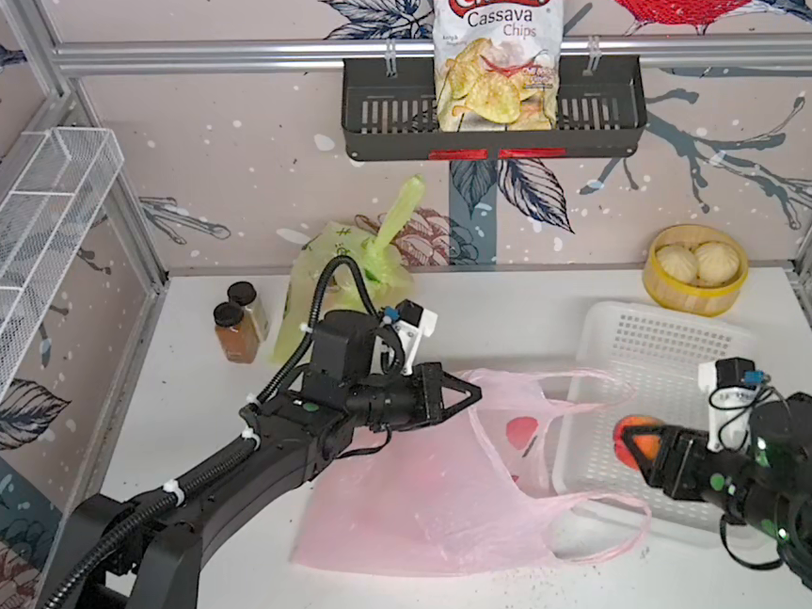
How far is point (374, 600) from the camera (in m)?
0.866
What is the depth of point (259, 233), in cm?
122.9
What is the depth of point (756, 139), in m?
1.114
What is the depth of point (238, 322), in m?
1.050
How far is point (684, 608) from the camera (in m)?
0.862
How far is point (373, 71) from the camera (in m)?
0.930
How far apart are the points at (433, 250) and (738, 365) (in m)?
0.695
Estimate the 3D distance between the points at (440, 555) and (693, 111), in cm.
76.7
